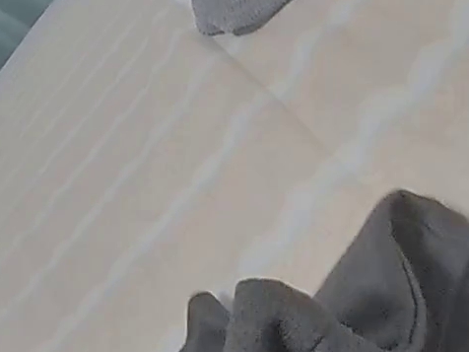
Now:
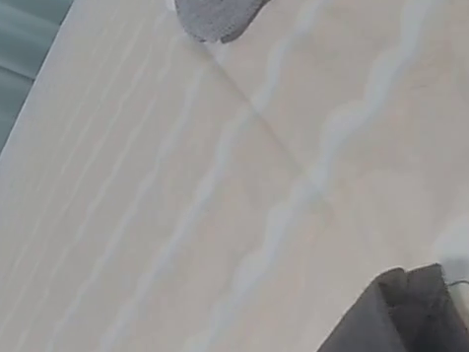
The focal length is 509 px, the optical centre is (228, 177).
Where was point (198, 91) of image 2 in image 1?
[204, 79]
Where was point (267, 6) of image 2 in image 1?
[294, 2]
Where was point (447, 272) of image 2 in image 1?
out of view
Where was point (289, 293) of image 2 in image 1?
[312, 273]
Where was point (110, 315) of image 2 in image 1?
[72, 302]
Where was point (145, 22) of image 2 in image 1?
[141, 17]
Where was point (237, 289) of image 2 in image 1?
[244, 271]
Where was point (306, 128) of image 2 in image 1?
[338, 112]
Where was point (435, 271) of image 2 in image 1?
out of view
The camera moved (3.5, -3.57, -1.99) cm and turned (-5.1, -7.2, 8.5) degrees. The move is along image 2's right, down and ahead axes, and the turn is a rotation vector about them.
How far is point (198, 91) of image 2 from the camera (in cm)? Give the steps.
In image 1: (204, 79)
Lens distortion: small
With the camera's turn undone = (204, 79) rotated by (5.1, 7.2, -8.5) degrees = (250, 31)
Parallax in y = 31 − 91 = -60 px
Pixels from centre = 31 − 177 = -146 px
Depth = (focal length × move down − pixels from centre × move ahead) / parallax = (509 × (-3.57) − (-146) × (-1.99)) / (-60) = (-1817.13 − 290.54) / (-60) = -2107.67 / (-60) = 35.1 cm
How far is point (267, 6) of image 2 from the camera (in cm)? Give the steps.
In image 1: (294, 2)
Lens distortion: too large to triangulate
Depth by eye ≈ 30.6 cm
